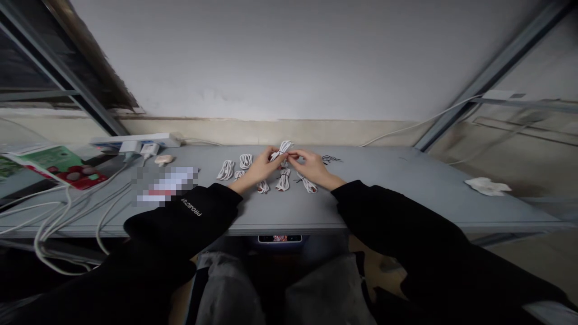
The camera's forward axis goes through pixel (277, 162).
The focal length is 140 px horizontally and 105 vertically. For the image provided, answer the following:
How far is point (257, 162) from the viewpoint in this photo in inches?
12.00

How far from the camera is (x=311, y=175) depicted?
0.989 ft

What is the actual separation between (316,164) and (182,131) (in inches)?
20.41

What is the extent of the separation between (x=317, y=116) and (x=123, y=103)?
0.63 meters

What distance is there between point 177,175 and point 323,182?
1.200 ft

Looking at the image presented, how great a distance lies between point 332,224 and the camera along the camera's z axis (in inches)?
10.57

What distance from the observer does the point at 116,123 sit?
48.8 cm

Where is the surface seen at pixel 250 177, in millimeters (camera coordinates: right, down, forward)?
(-54, 39, 284)

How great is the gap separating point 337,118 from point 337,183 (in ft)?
1.13

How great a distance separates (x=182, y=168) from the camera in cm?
38.4

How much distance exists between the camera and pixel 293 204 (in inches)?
12.37

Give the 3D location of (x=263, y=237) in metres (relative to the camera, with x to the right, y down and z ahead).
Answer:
(-0.048, 0.343, 0.495)

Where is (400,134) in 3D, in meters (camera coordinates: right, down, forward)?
(0.466, -0.143, 0.539)

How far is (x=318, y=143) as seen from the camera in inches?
22.13

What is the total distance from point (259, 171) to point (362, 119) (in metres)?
0.46

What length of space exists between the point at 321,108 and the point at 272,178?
345mm

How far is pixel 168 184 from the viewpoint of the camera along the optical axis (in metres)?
0.35

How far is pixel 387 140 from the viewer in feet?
1.84
